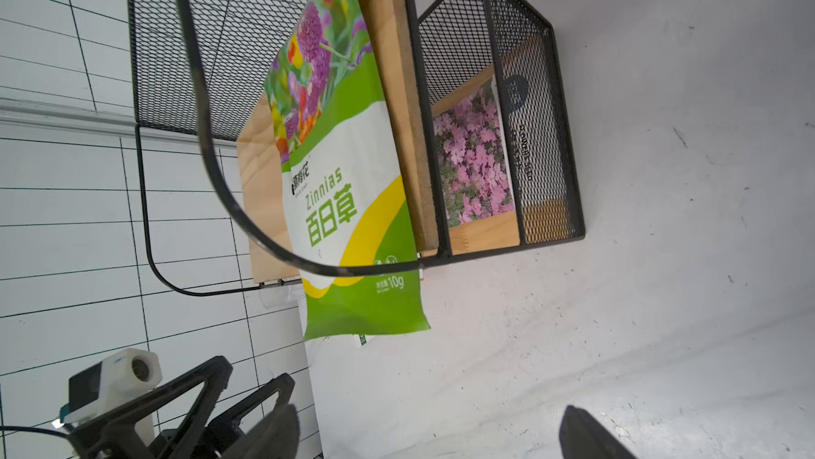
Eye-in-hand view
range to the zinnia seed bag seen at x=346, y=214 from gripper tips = 99 millimetres
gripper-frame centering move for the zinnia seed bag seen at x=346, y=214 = left: 43 millimetres; up: 34 millimetres
